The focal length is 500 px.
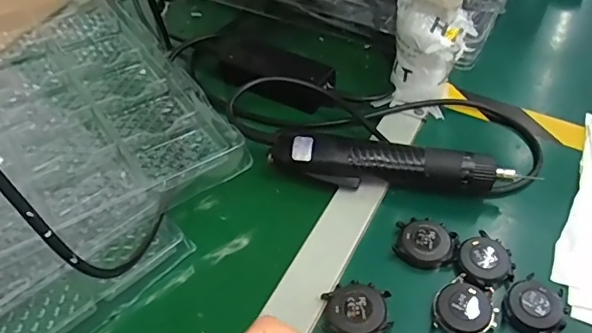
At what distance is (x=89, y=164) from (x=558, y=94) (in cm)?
68.3

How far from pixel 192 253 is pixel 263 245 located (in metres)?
0.057

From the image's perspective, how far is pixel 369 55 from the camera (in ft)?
2.010

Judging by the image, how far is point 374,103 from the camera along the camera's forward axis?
55.0 centimetres

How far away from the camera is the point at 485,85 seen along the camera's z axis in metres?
1.095

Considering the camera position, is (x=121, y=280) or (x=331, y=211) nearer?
(x=121, y=280)

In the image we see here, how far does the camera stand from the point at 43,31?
22.89 inches

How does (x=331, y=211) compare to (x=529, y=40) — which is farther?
(x=529, y=40)

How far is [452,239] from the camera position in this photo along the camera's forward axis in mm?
407

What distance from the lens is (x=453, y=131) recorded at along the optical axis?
2.313 ft

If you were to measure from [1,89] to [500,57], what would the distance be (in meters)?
0.884

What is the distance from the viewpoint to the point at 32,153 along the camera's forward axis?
1.486ft

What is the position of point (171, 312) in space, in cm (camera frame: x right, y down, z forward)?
(-9.2, 11.1, 39.3)

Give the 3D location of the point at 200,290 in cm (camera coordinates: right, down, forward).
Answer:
(-7.3, 9.8, 40.4)

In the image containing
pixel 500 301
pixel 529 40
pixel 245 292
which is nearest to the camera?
pixel 500 301

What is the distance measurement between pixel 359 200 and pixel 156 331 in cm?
19.7

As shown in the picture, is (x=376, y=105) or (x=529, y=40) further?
(x=529, y=40)

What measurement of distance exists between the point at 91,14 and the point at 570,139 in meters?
0.529

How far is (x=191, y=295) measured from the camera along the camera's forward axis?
1.318ft

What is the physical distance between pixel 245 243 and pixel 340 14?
0.325 m

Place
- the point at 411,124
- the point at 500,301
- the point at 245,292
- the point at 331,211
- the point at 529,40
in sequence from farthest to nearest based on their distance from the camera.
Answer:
the point at 529,40 > the point at 411,124 > the point at 331,211 > the point at 245,292 > the point at 500,301

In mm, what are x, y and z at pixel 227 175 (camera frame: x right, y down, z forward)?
(-54, 8, 431)

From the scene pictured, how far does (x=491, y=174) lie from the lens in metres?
0.421
